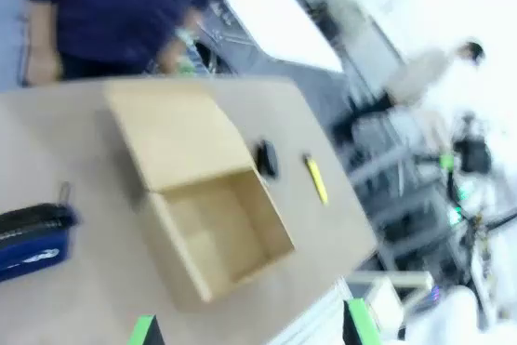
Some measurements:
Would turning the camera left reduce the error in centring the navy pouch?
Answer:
yes
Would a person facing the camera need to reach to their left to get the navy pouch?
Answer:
no
